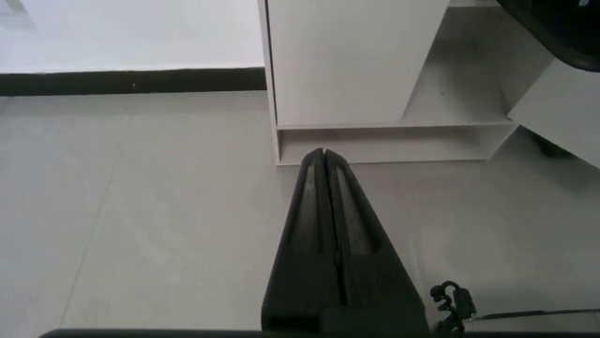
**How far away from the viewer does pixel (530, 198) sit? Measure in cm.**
About 58.8 cm.

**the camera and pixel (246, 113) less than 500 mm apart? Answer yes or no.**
No.

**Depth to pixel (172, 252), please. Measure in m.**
About 0.522 m.

